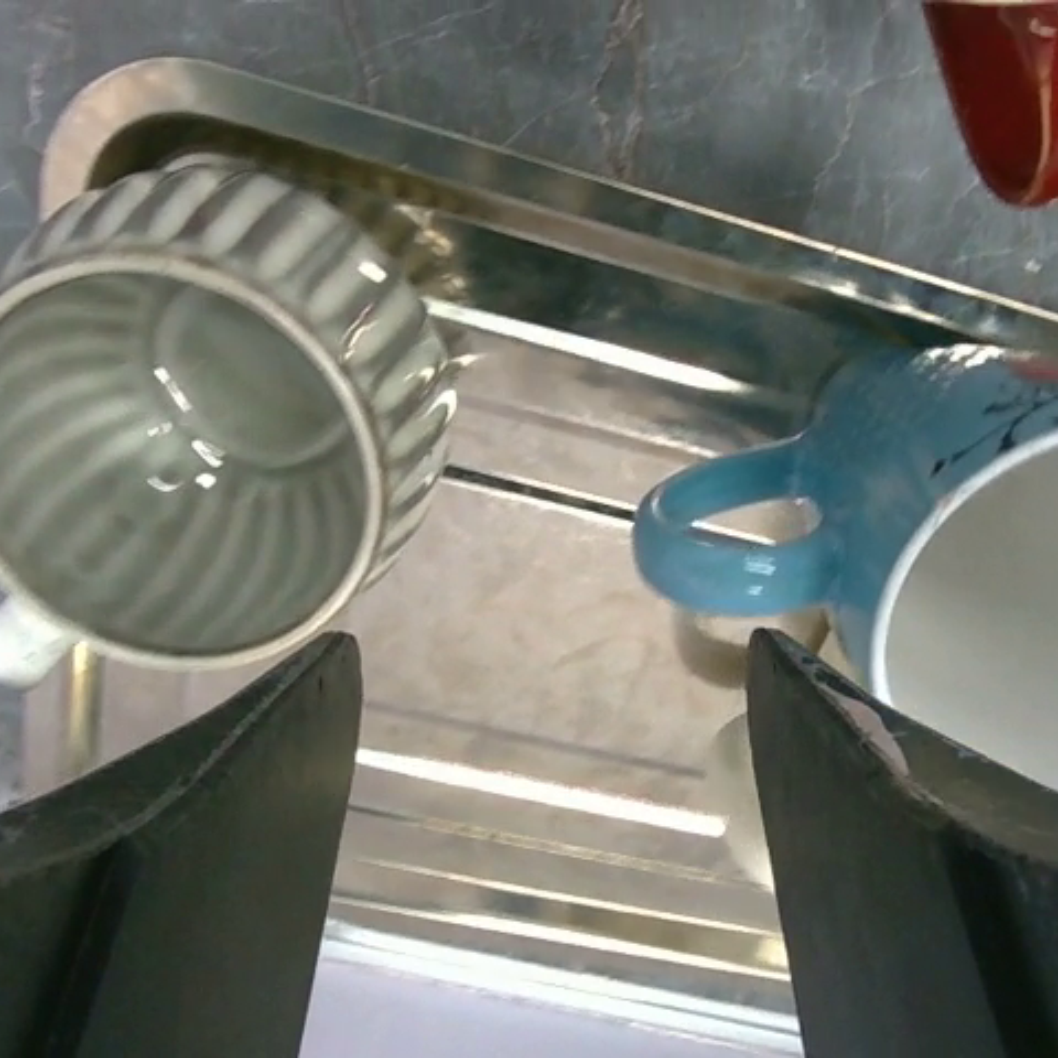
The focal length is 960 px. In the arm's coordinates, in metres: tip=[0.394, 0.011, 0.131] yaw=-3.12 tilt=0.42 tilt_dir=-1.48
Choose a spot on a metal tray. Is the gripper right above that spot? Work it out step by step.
Metal tray: pixel (653, 320)
Going straight down, the gripper lands at: (564, 399)
Gap right in the image ≈ 0.023 m
Gap up in the image ≈ 0.021 m
Image right, in the arm's axes = (cos(yaw), sin(yaw)) = (cos(-3.12), sin(-3.12)) = (-1.000, -0.022)
Image up, in the arm's axes = (-sin(yaw), cos(yaw)) = (0.022, -1.000)
Move = gap right * image right + gap up * image up = 0.023 * (-1.000, -0.022) + 0.021 * (0.022, -1.000) = (-0.023, -0.022) m
New position = tip + move = (0.394, 0.011) + (-0.023, -0.022) = (0.371, -0.011) m
Distance to move = sqrt((-0.023)^2 + (-0.022)^2) = 0.032 m
Lined up (within 0.02 m)? 0.032 >= 0.02, so no
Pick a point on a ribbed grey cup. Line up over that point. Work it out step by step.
Ribbed grey cup: pixel (199, 397)
Going straight down, the gripper lands at: (564, 399)
Gap right in the image ≈ -0.096 m
Gap up in the image ≈ 0.002 m
Image right, in the arm's axes = (cos(yaw), sin(yaw)) = (cos(-3.12), sin(-3.12)) = (-1.000, -0.022)
Image up, in the arm's axes = (-sin(yaw), cos(yaw)) = (0.022, -1.000)
Move = gap right * image right + gap up * image up = -0.096 * (-1.000, -0.022) + 0.002 * (0.022, -1.000) = (0.096, 0.000) m
New position = tip + move = (0.394, 0.011) + (0.096, 0.000) = (0.490, 0.011) m
Distance to move = sqrt(0.096^2 + 0.000^2) = 0.096 m
Lined up before the move (within 0.02 m)? 0.096 >= 0.02, so no
